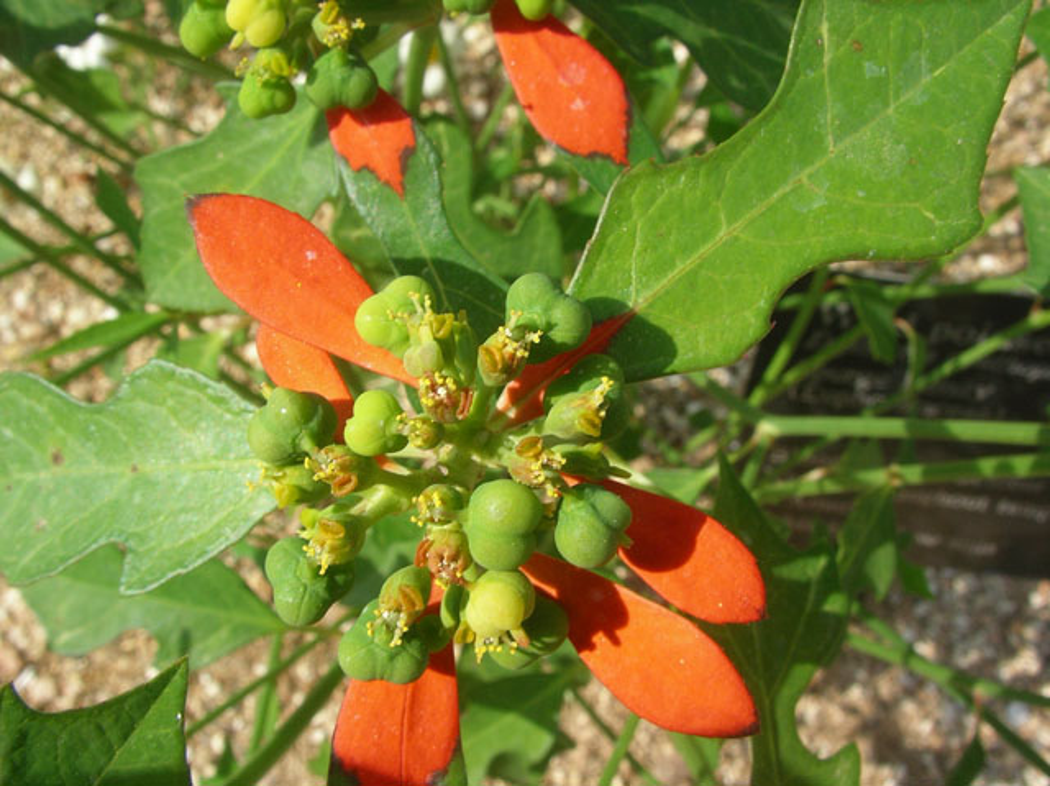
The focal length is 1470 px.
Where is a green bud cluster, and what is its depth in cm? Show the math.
Position in the image: (450, 481)
Opposite edges: (342, 665), (568, 297)
Size in pixels = sqrt((568 - 342)**2 + (665 - 297)**2) = 432 px
Actual size ~ 2.6 cm
Depth = focal length * actual size / size in pixels = 1470 * 2.6 / 432 = 8.8 cm
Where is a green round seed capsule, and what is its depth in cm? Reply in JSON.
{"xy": [304, 583], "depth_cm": 9.0}
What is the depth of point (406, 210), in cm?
9.8
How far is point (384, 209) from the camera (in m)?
0.098
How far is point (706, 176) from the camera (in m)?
0.092
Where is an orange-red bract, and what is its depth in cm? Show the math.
Position in the image: (648, 653)
Opposite edges: (529, 560), (753, 732)
Size in pixels = sqrt((753 - 529)**2 + (732 - 560)**2) = 282 px
Actual size ~ 1.8 cm
Depth = focal length * actual size / size in pixels = 1470 * 1.8 / 282 = 9.4 cm
